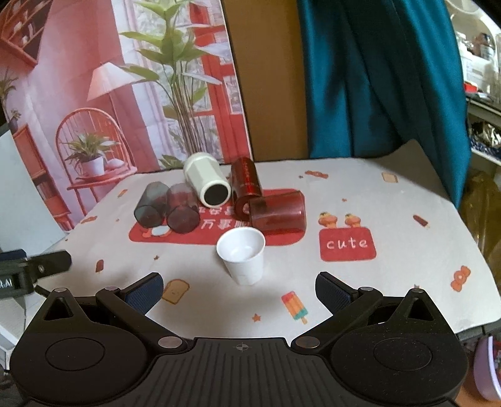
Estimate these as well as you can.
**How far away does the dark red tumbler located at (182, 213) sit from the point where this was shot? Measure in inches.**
About 16.6 inches from the camera.

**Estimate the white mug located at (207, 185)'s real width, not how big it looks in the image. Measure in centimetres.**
About 7.1 centimetres across.

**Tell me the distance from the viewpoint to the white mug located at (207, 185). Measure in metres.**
The depth is 0.457 metres.

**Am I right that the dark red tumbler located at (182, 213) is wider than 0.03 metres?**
Yep

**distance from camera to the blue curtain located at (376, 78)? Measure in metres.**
Its depth is about 0.366 metres.

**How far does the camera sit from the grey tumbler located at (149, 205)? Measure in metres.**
0.451 metres, roughly.

